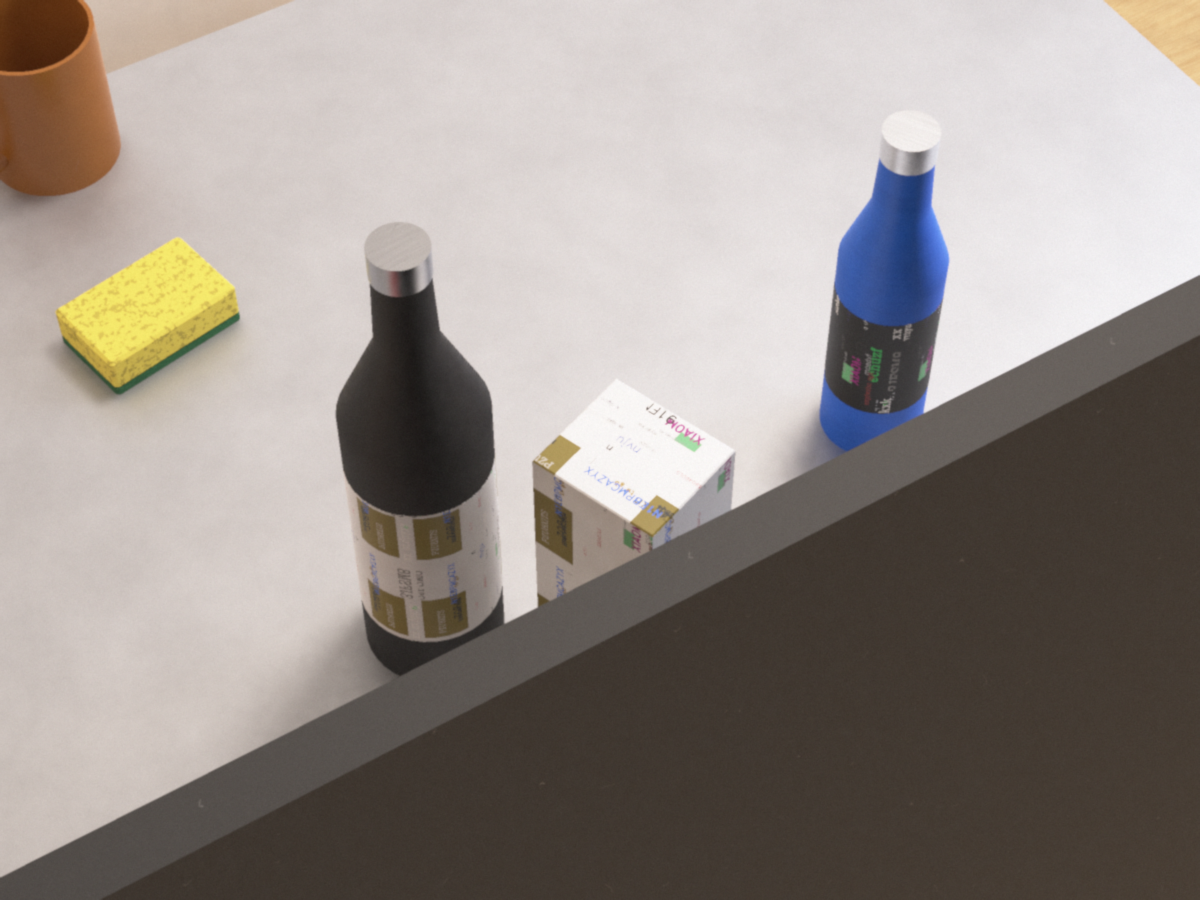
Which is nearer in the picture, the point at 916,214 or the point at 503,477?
the point at 916,214

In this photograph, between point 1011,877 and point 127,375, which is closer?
point 1011,877

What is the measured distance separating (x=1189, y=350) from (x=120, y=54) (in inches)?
48.73

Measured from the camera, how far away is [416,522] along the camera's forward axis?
3.763 feet

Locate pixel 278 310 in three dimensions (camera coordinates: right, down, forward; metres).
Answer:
(-0.195, -0.085, 1.426)

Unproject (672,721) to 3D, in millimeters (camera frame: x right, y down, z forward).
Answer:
(23, 85, 733)

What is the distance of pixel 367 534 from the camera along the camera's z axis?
117.2 cm

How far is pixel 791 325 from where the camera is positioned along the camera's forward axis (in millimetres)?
1418

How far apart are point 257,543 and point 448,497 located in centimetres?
21.8

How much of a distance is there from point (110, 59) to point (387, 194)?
1.423 ft

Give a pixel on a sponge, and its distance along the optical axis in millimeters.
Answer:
(148, 315), 1385 millimeters

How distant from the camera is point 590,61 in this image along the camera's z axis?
5.126 ft

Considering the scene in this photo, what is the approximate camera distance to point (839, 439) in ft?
4.446

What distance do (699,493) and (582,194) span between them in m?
0.412

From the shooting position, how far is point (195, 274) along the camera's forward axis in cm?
140.5

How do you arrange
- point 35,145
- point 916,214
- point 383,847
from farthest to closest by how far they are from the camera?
1. point 35,145
2. point 916,214
3. point 383,847

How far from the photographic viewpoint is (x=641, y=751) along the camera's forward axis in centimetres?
73.6

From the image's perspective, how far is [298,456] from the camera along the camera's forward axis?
1.357 meters
